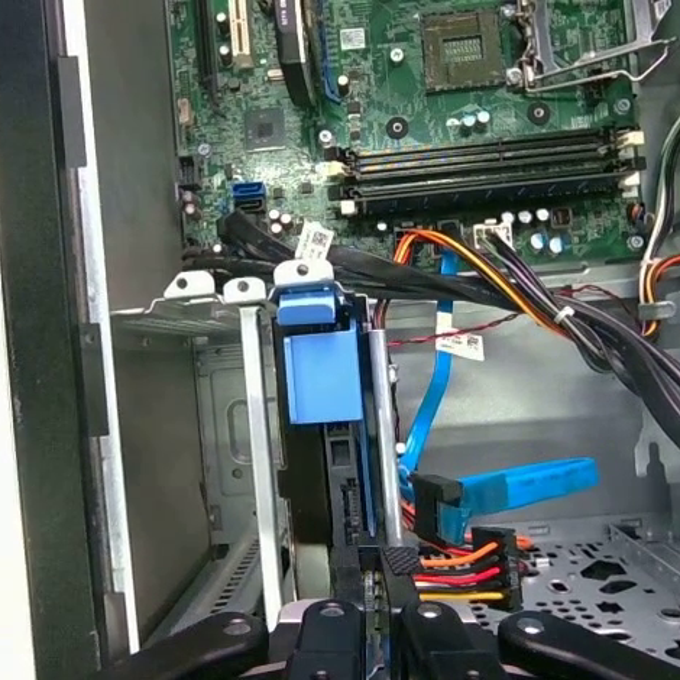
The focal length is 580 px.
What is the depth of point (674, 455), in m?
0.256
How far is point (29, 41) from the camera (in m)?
0.156
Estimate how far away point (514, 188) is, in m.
0.284
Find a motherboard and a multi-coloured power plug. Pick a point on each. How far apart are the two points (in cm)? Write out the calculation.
Motherboard: pixel (453, 87), depth ≈ 30.3 cm
Multi-coloured power plug: pixel (470, 556), depth ≈ 17.4 cm
Offset across the image ≈ 20.4 cm
Depth offset = 30.3 − 17.4 = 12.9 cm
Straight-line distance = √(offset across the image² + depth offset²) = √(20.4² + 12.9²) = 24.1 cm
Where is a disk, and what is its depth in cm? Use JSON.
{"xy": [310, 369], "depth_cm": 16.7}
